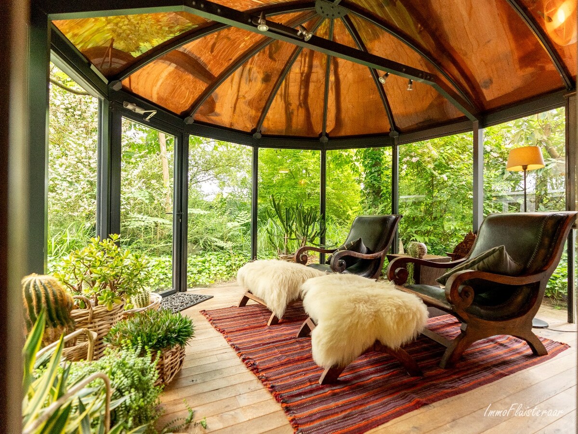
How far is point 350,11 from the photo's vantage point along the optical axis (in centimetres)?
315

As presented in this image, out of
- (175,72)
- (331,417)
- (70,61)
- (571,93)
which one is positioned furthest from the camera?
(175,72)

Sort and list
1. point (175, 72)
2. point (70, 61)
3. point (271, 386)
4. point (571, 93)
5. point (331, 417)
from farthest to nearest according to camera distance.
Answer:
1. point (175, 72)
2. point (571, 93)
3. point (70, 61)
4. point (271, 386)
5. point (331, 417)

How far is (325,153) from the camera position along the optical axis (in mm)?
4805

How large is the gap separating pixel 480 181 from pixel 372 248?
1.63 meters

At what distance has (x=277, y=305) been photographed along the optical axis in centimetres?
239

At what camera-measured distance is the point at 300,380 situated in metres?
1.72

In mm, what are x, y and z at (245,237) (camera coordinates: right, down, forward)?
(-675, 313, 4508)

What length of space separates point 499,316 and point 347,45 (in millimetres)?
3561

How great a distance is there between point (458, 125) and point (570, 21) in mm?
1573

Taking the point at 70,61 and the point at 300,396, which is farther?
the point at 70,61

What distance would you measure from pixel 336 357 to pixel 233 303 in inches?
76.6

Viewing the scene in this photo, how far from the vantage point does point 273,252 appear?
187 inches

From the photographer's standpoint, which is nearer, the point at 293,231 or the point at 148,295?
the point at 148,295

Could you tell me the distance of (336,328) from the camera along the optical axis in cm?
156

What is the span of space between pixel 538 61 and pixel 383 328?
2.99 m

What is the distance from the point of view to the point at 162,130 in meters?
3.46

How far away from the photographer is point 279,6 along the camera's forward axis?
295 cm

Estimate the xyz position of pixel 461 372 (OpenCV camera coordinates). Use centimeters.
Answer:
(110, 99, 183)

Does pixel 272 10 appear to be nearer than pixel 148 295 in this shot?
No

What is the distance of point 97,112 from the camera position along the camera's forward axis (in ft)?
8.86

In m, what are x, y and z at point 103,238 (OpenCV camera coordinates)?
(-1.71, 0.20, 2.66)

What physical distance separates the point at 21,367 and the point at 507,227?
282 centimetres
